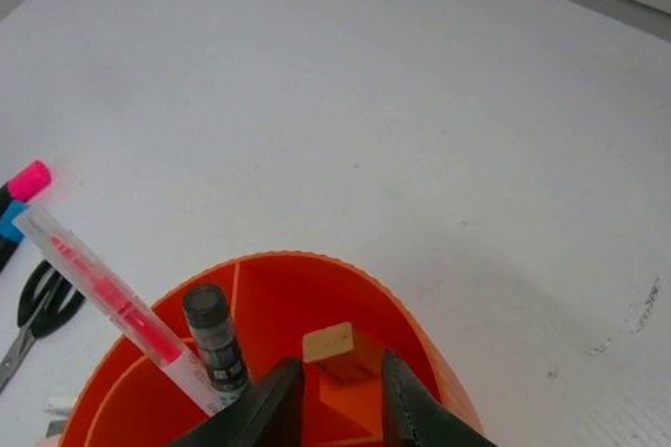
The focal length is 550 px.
sideways move to the blue-capped highlighter at 6,237 ... Left 28 cm.
left or right from the gripper to the orange organiser at 285,294 ... Left.
fingers to the orange organiser at 285,294 forward along the gripper's pointing direction ... 6 cm.
gripper advance to level with the blue-capped highlighter at 6,237 ... 24 cm.
